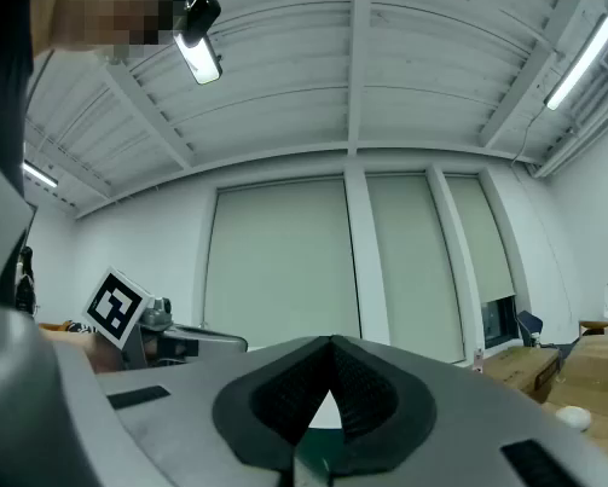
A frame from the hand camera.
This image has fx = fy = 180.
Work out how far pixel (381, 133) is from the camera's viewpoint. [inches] 67.8 inches
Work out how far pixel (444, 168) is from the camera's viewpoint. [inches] 70.6 inches
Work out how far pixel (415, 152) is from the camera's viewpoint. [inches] 71.3 inches
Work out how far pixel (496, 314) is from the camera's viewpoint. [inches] 54.3 inches
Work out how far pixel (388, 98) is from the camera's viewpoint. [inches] 55.1 inches
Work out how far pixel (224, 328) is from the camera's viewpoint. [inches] 67.4 inches
